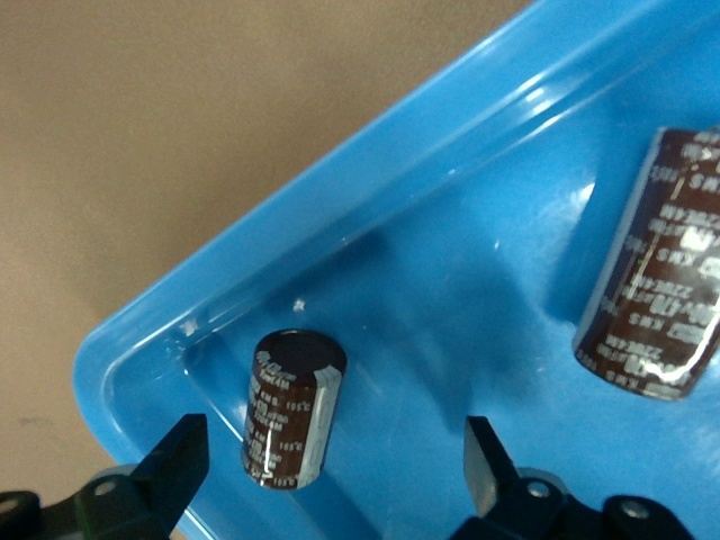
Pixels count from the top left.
check: width of the brown capacitor at pixel column 293, row 410 < 5 cm?
Yes.

What's the biggest dimension of the brown capacitor at pixel column 293, row 410, in centimetres? No need to be exact. Number only.
5

